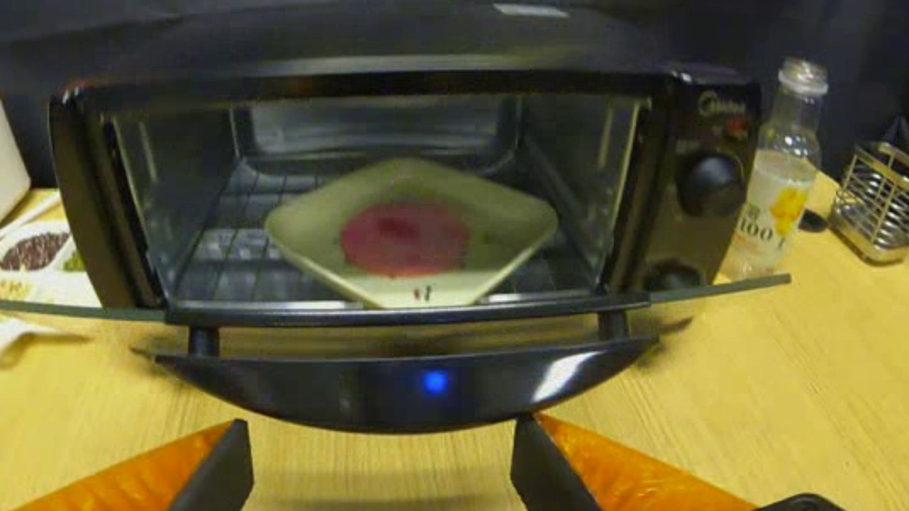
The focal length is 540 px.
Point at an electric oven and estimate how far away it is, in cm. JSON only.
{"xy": [394, 192], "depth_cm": 34.1}
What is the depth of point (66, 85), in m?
0.196
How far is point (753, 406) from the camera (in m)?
0.235
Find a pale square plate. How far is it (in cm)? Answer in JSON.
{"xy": [328, 231], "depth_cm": 30.6}
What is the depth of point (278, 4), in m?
0.492
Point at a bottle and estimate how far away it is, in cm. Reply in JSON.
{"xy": [782, 167], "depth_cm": 28.7}
